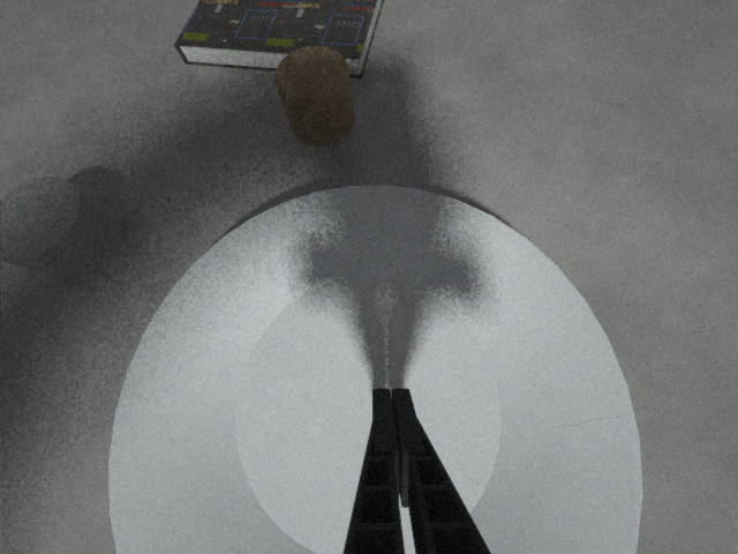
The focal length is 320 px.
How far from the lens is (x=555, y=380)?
0.455 feet

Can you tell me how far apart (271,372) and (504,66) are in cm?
24.7

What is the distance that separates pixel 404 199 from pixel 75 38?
1.052ft

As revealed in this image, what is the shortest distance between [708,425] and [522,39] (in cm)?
25.3

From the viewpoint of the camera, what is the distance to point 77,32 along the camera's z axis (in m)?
0.269

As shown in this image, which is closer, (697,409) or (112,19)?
(697,409)

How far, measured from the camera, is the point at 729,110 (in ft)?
0.645

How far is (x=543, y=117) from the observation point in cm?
20.5

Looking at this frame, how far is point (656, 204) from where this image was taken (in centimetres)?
17.8

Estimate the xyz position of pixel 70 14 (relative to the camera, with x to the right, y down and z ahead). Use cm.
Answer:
(-25.9, -22.8, 27.9)

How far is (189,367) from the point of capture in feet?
0.498

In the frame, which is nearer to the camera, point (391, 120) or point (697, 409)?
point (697, 409)

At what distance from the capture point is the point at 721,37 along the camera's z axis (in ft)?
0.714

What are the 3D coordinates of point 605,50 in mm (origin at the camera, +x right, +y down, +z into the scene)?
(163, -156, 221)

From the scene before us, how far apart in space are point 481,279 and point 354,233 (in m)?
0.069

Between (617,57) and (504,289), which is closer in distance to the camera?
(504,289)

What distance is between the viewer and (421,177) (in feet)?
0.640
